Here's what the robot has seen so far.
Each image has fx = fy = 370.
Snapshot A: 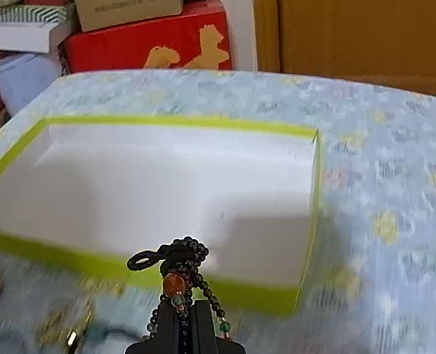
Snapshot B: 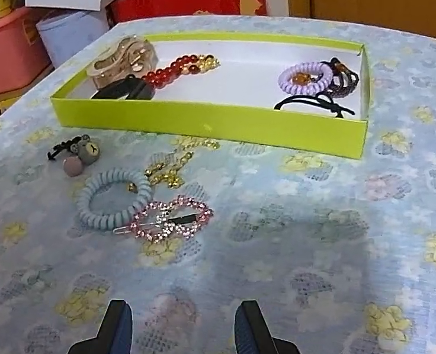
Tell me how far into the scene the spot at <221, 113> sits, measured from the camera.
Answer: about 26.7 cm
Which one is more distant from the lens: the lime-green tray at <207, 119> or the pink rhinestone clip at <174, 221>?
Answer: the lime-green tray
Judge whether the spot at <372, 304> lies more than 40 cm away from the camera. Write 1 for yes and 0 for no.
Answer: 0
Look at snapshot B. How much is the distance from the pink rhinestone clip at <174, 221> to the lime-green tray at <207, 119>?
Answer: about 8.9 cm
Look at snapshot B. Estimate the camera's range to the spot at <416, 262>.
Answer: about 18.4 cm
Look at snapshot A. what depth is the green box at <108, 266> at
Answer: about 21.9 cm
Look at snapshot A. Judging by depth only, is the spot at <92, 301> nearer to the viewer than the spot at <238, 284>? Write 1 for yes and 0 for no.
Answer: 0
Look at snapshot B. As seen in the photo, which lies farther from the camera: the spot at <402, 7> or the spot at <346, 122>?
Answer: the spot at <402, 7>
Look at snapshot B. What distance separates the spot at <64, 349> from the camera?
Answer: about 16.5 cm
